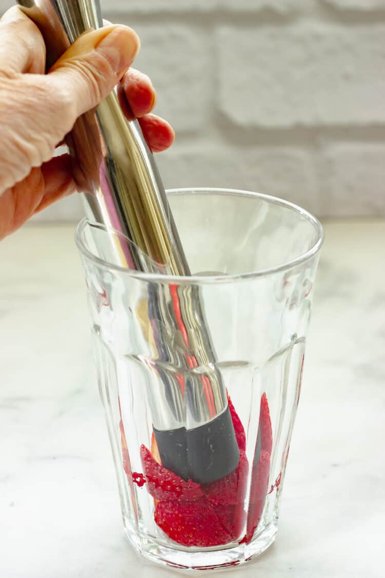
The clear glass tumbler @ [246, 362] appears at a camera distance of 41.3 cm.
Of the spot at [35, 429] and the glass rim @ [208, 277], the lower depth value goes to the glass rim @ [208, 277].
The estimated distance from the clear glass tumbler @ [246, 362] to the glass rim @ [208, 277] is 4.7 cm.
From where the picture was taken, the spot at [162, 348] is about 41.3 cm away.
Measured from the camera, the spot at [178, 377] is 41.8 cm away.
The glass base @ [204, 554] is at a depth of 43.4 cm.
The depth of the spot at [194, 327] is 41.0 cm.
